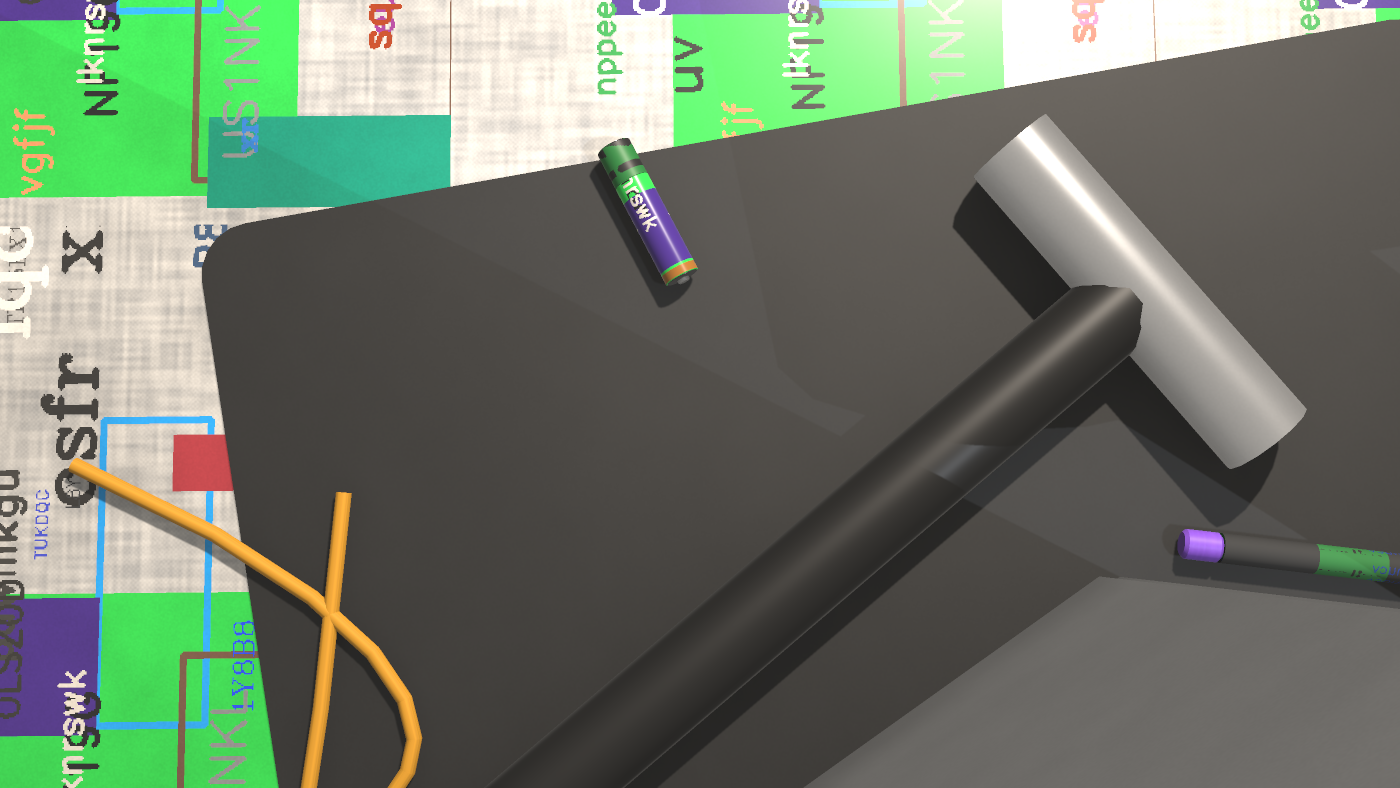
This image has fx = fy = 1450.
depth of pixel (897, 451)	402 mm
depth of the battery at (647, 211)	419 mm
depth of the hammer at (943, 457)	397 mm
